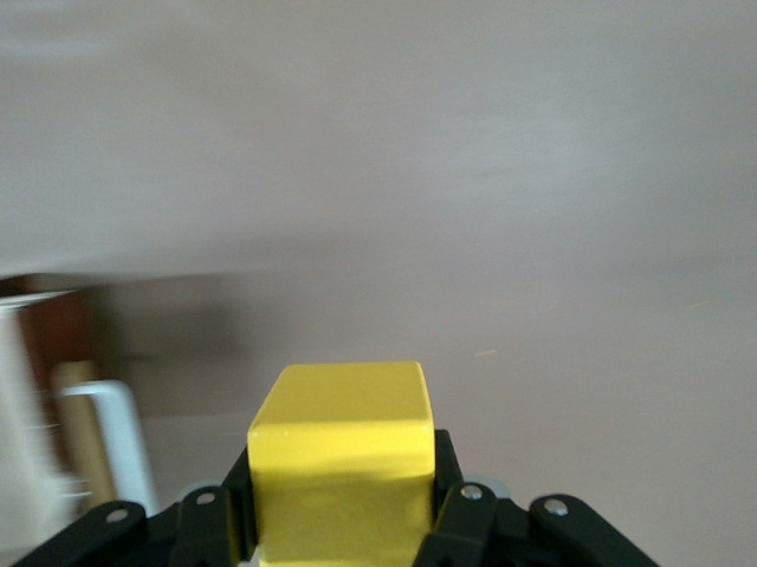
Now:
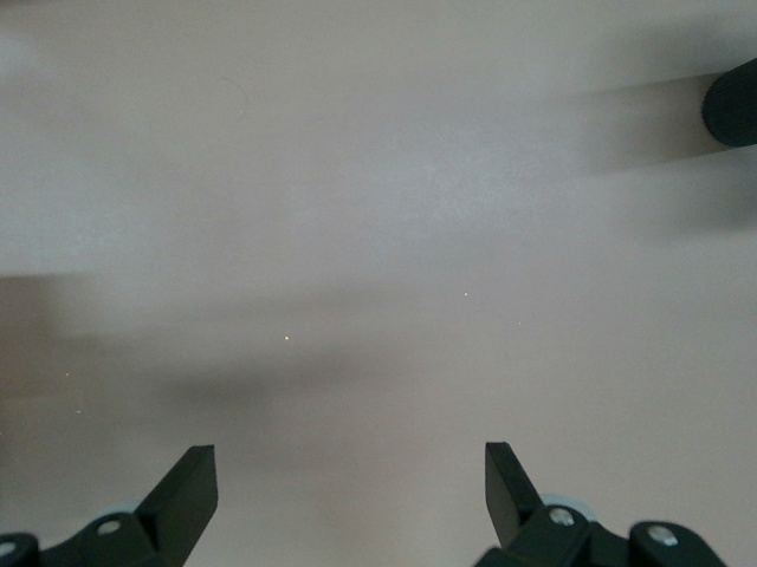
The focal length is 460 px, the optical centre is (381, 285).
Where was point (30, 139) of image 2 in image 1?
[186, 112]
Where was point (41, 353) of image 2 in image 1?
[195, 366]
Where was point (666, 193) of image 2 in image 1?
out of view
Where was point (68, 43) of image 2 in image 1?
out of view
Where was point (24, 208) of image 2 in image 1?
[177, 196]
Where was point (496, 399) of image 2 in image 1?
[719, 420]
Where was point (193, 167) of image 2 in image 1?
[386, 147]
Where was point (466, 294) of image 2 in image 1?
[699, 302]
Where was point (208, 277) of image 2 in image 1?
[398, 279]
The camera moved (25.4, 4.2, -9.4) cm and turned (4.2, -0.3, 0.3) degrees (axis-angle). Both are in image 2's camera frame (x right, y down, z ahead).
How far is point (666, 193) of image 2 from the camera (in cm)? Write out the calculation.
Match in image 1: out of view, so can't triangulate
Depth by eye ≈ 58.7 cm
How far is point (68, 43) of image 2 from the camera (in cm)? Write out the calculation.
Match in image 1: out of view, so can't triangulate
Depth by eye ≈ 58.2 cm
